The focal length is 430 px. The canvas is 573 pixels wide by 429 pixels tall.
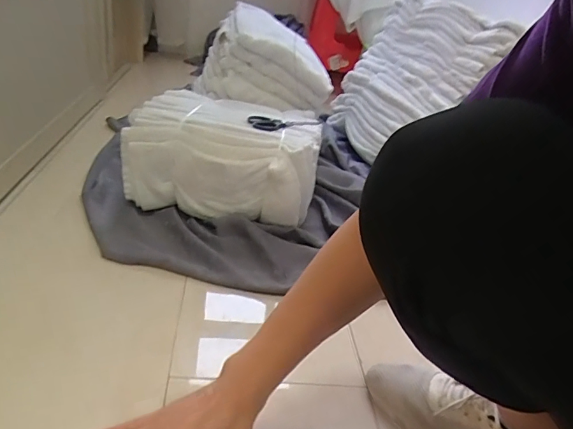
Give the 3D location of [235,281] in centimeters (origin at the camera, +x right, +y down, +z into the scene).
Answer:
(-8.4, 11.0, 69.9)

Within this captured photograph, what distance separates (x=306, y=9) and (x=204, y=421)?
2124 mm

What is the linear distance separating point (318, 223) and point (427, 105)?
0.42m

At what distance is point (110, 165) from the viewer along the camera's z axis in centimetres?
91.7

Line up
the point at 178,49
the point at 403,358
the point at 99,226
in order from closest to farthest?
the point at 403,358 → the point at 99,226 → the point at 178,49

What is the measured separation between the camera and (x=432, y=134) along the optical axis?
0.27m

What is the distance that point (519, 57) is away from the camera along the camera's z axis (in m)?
0.28

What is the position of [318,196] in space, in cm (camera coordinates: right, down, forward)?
(7.1, -4.1, 96.1)

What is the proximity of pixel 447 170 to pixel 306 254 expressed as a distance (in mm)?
508

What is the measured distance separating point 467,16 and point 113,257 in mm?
966

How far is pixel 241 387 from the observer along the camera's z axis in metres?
0.38

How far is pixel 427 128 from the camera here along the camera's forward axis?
0.26m

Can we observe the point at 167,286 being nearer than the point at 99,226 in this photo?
Yes

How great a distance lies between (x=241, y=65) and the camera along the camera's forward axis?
989 mm

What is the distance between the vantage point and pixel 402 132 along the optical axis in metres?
0.26

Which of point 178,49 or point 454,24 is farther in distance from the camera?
point 178,49

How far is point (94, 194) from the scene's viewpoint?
0.83 m

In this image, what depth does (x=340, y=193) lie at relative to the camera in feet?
3.23

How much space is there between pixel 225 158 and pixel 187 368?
1.222 ft

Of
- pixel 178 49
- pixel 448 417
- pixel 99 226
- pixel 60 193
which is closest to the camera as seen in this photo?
pixel 448 417

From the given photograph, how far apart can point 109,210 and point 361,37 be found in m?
1.32

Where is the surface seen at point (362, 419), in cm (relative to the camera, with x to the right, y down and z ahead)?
(9.2, 24.8, 52.2)

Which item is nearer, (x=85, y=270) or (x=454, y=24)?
(x=85, y=270)
